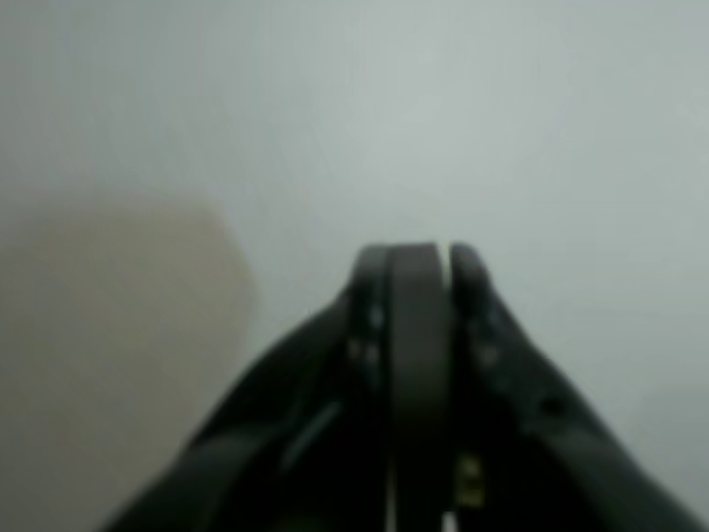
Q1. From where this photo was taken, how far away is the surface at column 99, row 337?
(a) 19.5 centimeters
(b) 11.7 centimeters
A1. a

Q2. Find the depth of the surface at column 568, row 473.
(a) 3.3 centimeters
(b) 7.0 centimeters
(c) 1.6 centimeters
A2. b

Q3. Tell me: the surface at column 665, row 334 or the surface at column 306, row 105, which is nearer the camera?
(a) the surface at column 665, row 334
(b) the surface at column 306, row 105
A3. a

